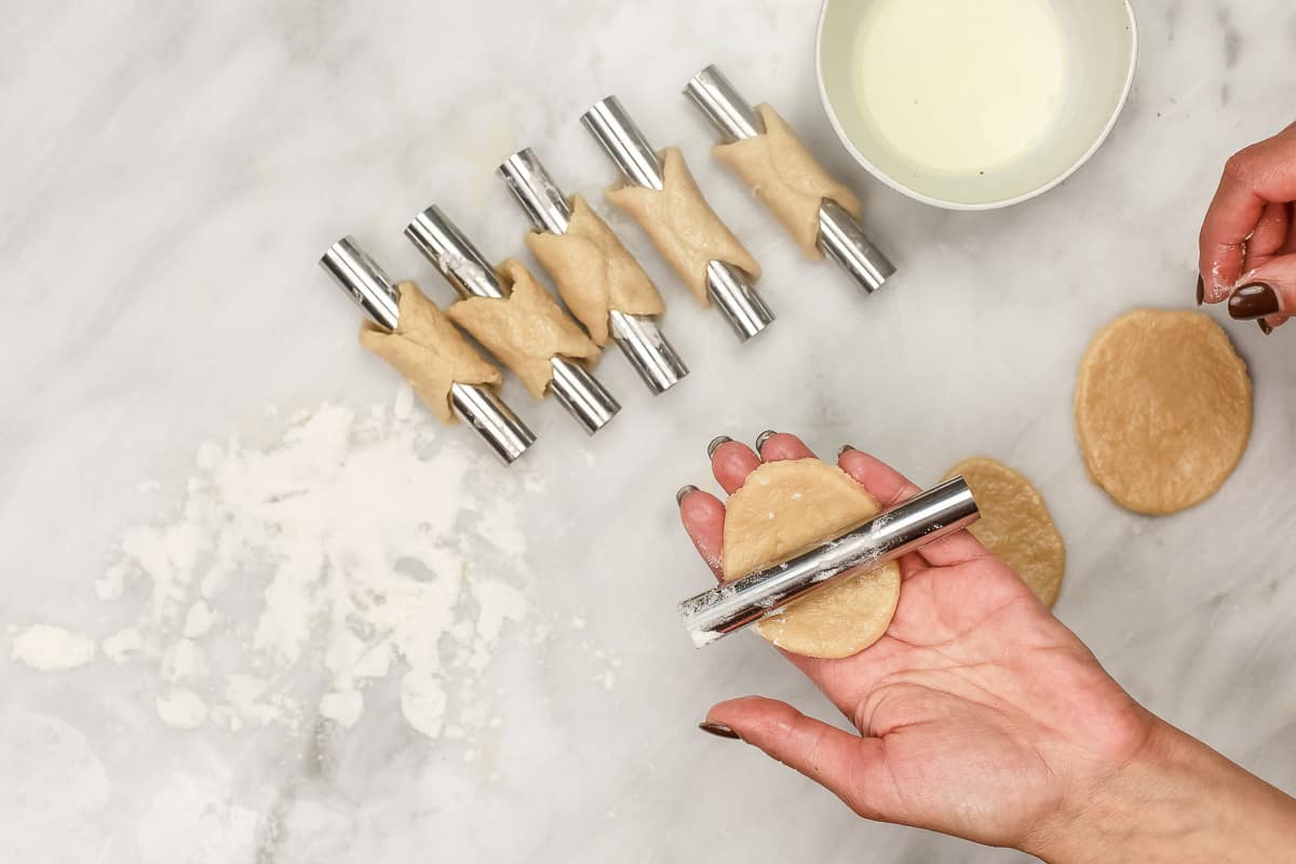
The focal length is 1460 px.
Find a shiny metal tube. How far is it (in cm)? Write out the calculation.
Position in the image: (829, 563)
Opposite edges: (687, 628), (972, 498)
Size in pixels = √((972 - 687)² + (628 - 498)²) = 313 px
True size ≈ 12.8 cm
Distance from the camera = focal length · true size / size in pixels = 1460 · 12.8 / 313 = 59.7 cm
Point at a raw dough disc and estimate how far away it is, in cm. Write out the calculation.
Position in the image: (1161, 410)
Opposite edges: (1159, 514), (1166, 312)
Size in pixels = √((1166 - 1159)² + (514 - 312)²) = 202 px
True size ≈ 9.5 cm
Distance from the camera = focal length · true size / size in pixels = 1460 · 9.5 / 202 = 68.7 cm
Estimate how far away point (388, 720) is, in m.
0.686
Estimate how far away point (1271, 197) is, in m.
0.591
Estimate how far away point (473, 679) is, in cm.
68.7
